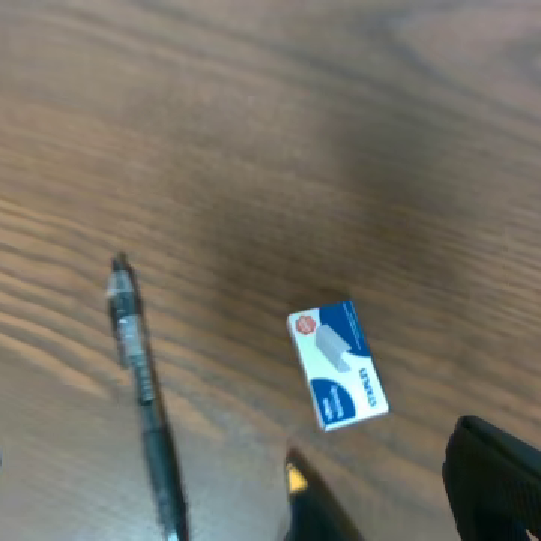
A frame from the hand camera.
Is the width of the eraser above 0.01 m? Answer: Yep.
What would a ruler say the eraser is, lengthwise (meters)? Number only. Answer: 0.052
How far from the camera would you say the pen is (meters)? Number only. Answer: 0.244
